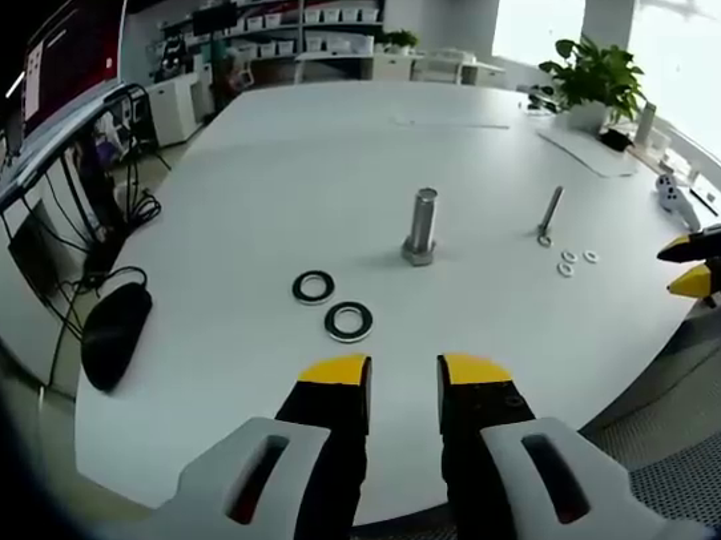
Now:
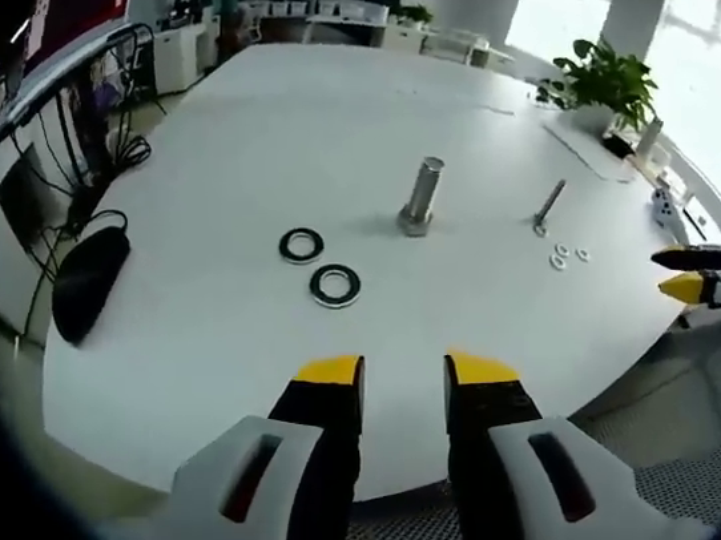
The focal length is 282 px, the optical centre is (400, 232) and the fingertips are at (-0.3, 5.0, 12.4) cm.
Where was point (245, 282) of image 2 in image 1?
[263, 326]
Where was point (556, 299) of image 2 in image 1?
[567, 307]
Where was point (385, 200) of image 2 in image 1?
[387, 233]
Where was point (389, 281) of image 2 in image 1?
[400, 312]
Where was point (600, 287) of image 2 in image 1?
[613, 287]
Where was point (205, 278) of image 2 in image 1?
[225, 325]
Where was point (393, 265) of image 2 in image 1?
[402, 296]
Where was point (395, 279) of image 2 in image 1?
[406, 310]
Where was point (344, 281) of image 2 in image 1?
[357, 316]
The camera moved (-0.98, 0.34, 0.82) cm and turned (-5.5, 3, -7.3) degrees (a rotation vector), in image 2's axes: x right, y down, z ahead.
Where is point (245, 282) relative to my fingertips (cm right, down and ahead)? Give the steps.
In image 1: (263, 326)
Lens distortion: too large to triangulate
Estimated depth ~ 17.9 cm
Right of the camera ~ -11.1 cm
Down from the camera ~ 3.6 cm
Offset = (right, down, depth) - fingertips = (-11.1, 3.6, 17.9) - (-0.3, 5.0, 12.4) = (-10.8, -1.4, 5.5) cm
Between the fingers? no
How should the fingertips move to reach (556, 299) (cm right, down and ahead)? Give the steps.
In image 1: (567, 307)
Lens distortion: too large to triangulate
Estimated depth ~ 22.9 cm
Right of the camera ~ 14.6 cm
Down from the camera ~ 6.3 cm
Offset = (right, down, depth) - fingertips = (14.6, 6.3, 22.9) - (-0.3, 5.0, 12.4) = (14.9, 1.3, 10.5) cm
Between the fingers? no
